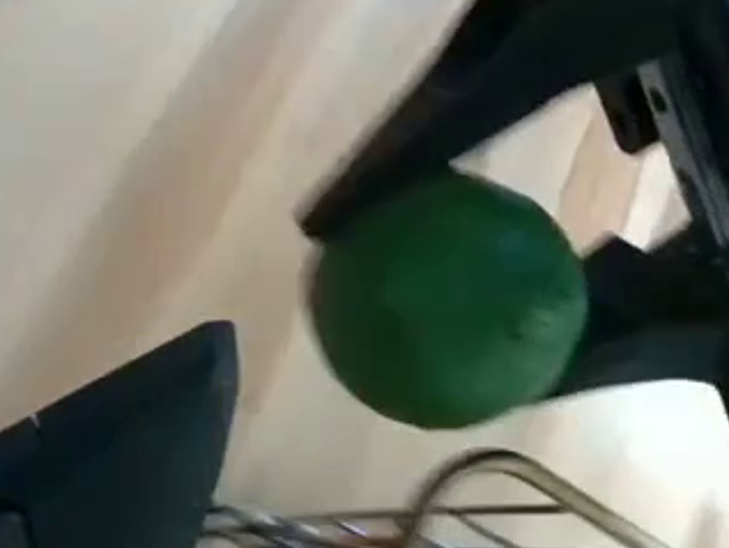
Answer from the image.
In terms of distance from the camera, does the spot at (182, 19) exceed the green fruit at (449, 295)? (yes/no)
yes

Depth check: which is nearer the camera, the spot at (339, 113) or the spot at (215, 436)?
the spot at (215, 436)

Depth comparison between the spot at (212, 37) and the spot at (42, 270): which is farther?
the spot at (212, 37)

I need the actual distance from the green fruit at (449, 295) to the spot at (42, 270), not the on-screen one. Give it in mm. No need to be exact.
152 mm

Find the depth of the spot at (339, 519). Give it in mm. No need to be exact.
267 mm

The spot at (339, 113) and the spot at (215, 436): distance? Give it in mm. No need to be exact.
208 mm

